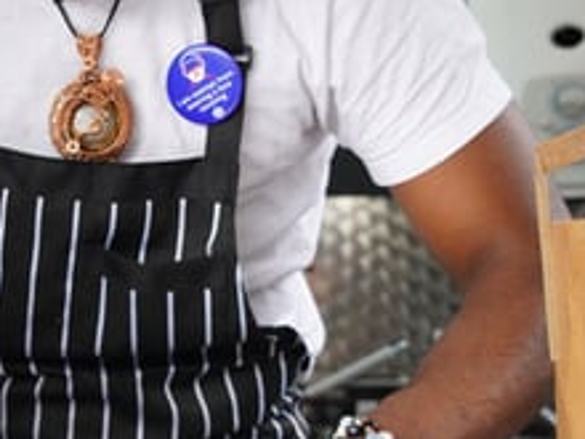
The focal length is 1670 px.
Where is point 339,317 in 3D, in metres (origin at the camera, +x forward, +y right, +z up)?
(3.77, 0.10, -0.22)

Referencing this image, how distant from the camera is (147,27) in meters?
1.70

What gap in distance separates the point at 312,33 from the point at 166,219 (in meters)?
0.24

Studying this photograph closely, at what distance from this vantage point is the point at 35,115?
5.53 ft

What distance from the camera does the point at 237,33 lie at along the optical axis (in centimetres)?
168

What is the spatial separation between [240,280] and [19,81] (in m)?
0.30

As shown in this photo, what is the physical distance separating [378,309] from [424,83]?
208 cm

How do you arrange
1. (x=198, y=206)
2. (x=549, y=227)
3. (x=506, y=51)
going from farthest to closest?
(x=506, y=51)
(x=198, y=206)
(x=549, y=227)

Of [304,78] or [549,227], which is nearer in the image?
[549,227]

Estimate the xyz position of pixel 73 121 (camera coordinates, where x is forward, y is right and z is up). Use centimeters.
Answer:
(165, -22, 10)

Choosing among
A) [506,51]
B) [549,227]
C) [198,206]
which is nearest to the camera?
[549,227]

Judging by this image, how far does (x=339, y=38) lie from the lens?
1708 mm

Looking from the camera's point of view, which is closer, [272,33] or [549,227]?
[549,227]

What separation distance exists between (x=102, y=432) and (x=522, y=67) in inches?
84.1

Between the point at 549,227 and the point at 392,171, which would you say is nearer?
the point at 549,227

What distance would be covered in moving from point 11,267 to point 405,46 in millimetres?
458

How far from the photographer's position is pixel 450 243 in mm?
1767

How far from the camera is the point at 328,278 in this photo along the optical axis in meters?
3.77

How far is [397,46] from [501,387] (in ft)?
1.18

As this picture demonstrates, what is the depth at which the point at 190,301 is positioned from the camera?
1.65 meters

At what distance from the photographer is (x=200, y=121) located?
5.45 feet

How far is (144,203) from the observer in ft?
5.36

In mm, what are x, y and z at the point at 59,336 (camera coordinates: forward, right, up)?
(1648, -231, -116)
